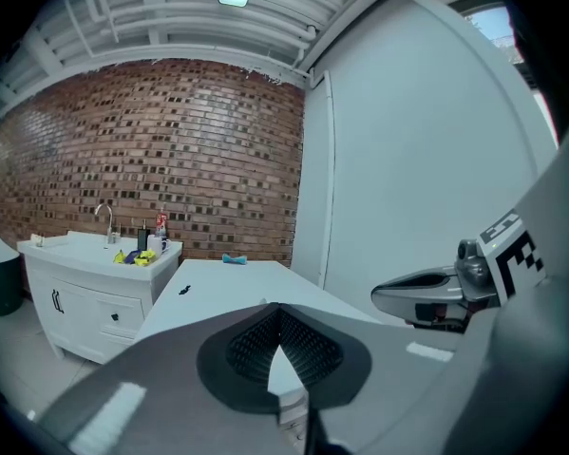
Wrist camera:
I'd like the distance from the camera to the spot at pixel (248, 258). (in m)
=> 1.030
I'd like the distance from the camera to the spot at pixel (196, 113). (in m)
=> 0.803
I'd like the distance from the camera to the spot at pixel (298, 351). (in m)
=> 0.071
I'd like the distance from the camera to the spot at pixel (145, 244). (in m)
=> 0.635
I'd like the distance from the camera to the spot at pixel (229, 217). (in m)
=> 0.959
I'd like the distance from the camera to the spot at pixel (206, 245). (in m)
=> 0.897
